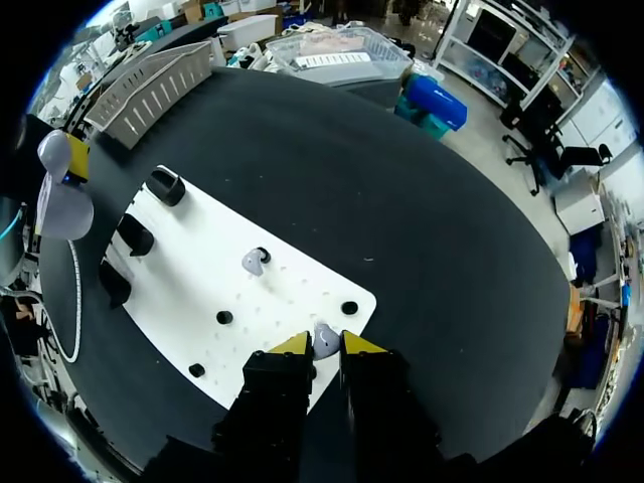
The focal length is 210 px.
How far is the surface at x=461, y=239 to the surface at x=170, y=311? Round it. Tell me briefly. Best guess: 30 centimeters.
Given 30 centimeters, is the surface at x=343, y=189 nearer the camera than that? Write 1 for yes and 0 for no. 1
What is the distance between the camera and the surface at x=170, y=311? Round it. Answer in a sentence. The camera is 15 centimeters from the surface at x=170, y=311.
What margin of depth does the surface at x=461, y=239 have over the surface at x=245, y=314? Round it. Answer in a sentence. Depth difference is 4 centimeters.
